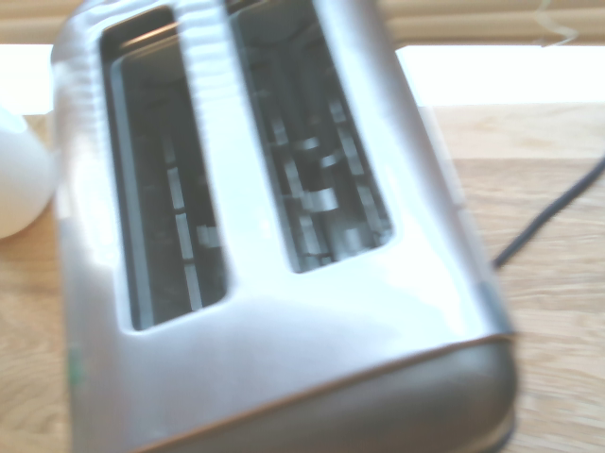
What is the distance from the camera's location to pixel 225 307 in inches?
7.26

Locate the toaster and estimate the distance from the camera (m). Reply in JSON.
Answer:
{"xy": [265, 237], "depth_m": 0.191}

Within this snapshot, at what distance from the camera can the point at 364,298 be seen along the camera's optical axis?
0.578ft

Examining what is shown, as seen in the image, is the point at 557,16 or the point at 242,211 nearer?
the point at 242,211

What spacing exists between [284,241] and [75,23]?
160mm

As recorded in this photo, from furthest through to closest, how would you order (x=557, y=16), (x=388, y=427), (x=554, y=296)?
(x=557, y=16) → (x=554, y=296) → (x=388, y=427)

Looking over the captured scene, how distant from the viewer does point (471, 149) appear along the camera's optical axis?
0.396 meters

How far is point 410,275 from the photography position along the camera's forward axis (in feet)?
0.580

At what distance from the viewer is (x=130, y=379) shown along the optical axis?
0.603 feet

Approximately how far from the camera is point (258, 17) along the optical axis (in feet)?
0.883

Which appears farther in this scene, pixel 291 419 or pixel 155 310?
pixel 155 310

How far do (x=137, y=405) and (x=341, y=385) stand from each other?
2.54 inches

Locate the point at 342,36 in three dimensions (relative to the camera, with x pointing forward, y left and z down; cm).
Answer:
(22.0, -1.5, -7.1)

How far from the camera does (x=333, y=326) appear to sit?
175 millimetres

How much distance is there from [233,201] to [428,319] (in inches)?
3.02

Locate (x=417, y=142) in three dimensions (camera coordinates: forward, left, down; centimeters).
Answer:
(19.7, -3.9, -2.7)

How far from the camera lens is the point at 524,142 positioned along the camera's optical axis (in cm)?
39.0
